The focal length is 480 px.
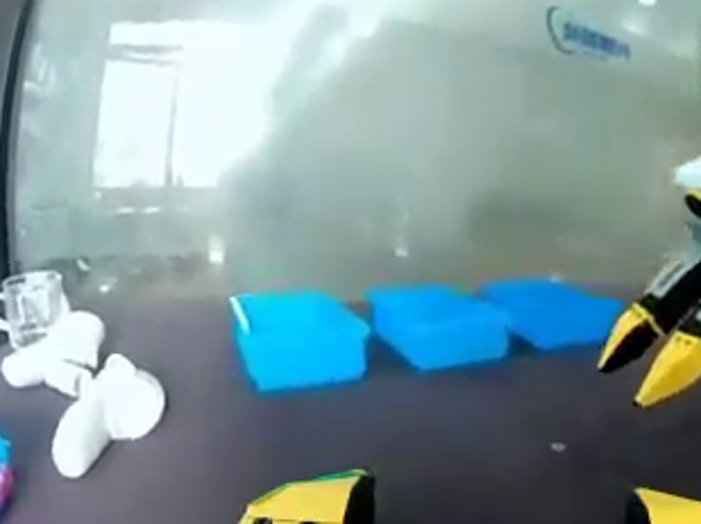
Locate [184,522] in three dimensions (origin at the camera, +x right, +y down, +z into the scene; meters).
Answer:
(-0.115, 0.153, 0.258)

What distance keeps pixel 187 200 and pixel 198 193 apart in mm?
20

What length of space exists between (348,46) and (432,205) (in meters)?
0.30

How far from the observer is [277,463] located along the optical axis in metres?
0.33

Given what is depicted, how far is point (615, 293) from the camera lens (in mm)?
874

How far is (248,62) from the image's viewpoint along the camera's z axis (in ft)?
2.25

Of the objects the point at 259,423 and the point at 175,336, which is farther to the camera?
the point at 175,336

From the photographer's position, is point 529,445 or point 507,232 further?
point 507,232

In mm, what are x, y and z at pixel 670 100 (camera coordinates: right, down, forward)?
(706, -393, 888)

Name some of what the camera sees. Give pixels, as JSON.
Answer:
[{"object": "frosted glass wall", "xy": [450, 51]}]

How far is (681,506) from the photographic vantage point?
7.3 cm

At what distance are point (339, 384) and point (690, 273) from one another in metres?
0.35

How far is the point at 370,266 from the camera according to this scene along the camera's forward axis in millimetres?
788

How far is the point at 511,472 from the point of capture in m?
0.30

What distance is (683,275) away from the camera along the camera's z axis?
0.29 m

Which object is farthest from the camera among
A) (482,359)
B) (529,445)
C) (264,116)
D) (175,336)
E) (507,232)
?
(507,232)

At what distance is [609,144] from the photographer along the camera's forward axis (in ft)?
2.84

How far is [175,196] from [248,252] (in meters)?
0.14
